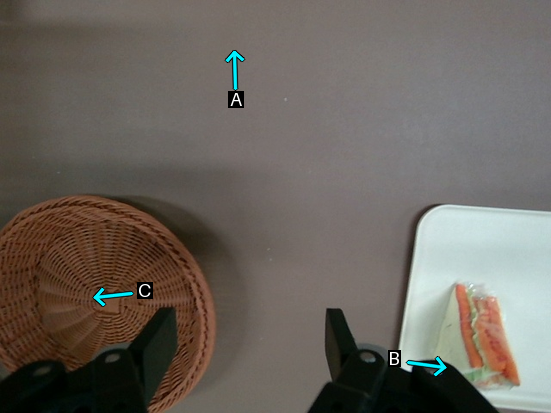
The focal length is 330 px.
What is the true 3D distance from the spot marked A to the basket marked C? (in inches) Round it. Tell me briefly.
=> Close to 14 inches.
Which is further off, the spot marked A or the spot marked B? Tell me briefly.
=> The spot marked A, I'd say.
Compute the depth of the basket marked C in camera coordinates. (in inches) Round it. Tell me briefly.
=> The depth is 17 inches.
